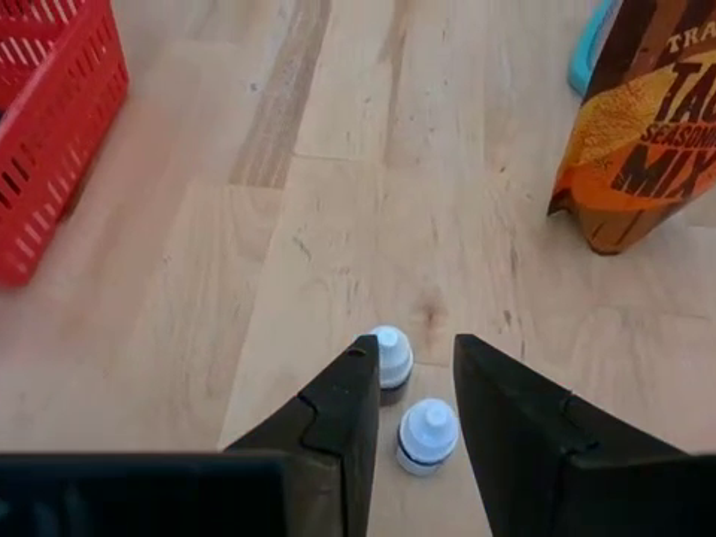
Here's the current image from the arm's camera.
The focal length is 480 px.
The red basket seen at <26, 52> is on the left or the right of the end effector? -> left
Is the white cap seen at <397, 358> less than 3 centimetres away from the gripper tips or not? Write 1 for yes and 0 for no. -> 0
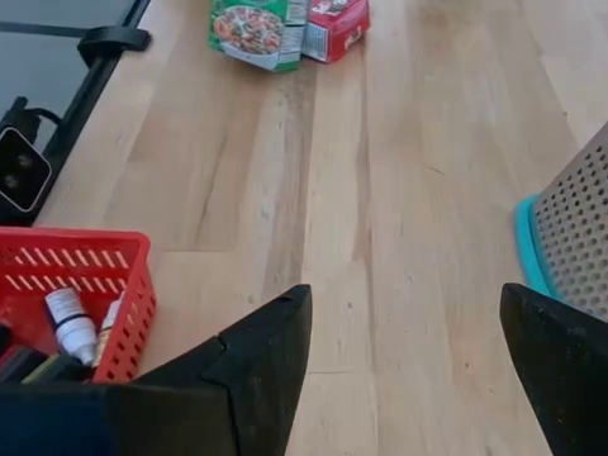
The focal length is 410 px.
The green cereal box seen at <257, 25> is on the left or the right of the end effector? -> left
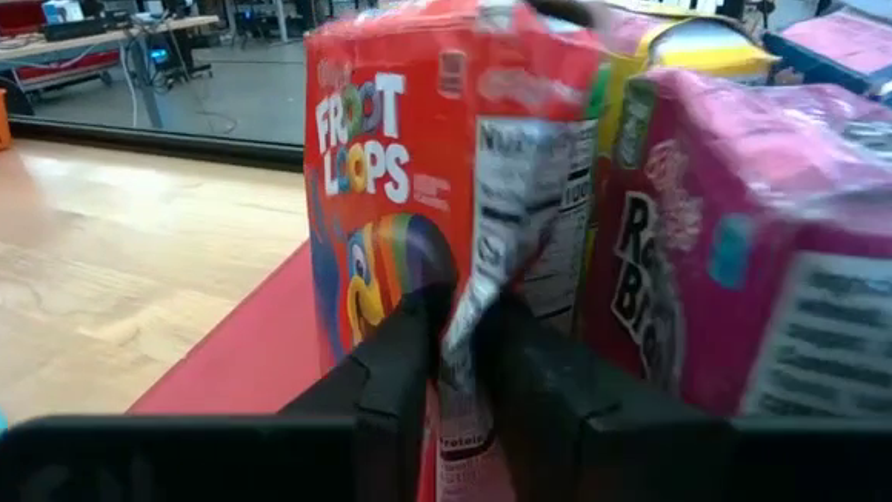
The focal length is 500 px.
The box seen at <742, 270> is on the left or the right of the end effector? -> right
